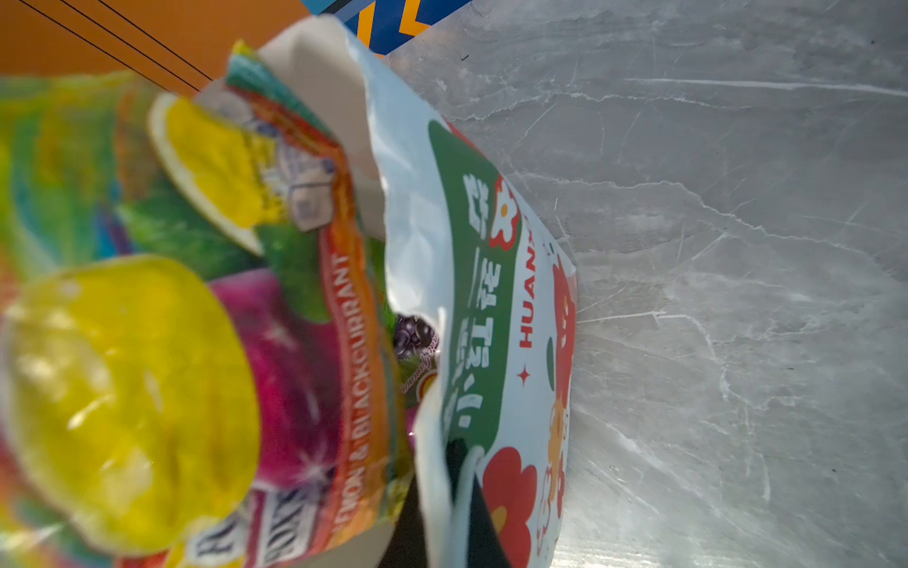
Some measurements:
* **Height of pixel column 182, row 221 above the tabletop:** 28.3 centimetres
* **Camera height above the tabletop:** 31.0 centimetres
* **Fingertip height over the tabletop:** 21.7 centimetres
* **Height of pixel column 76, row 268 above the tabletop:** 29.2 centimetres
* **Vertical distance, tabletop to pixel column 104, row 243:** 29.1 centimetres
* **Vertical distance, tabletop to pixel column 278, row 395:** 26.3 centimetres
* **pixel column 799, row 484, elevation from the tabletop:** 0.0 centimetres
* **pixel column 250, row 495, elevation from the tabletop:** 26.2 centimetres
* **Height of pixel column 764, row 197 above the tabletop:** 0.0 centimetres
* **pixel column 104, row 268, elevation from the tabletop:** 29.0 centimetres
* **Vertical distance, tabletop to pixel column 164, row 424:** 27.9 centimetres
